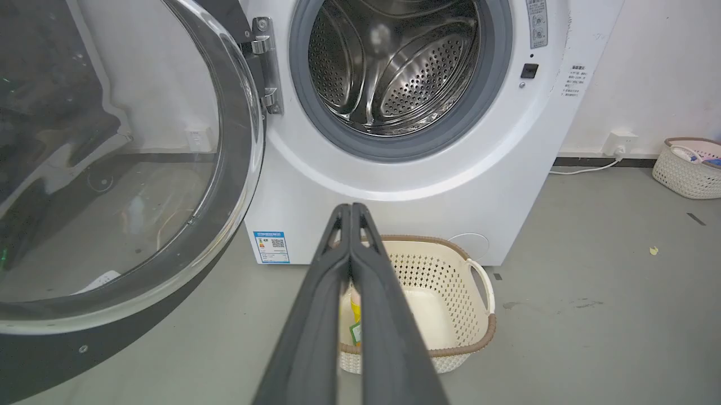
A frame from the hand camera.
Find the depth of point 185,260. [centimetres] About 27.6 cm
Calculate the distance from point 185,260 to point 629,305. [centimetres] About 90.9 cm
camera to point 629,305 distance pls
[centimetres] About 61.6 cm
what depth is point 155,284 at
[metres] About 0.247 m
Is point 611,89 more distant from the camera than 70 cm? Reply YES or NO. YES
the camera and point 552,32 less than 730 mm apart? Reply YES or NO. YES
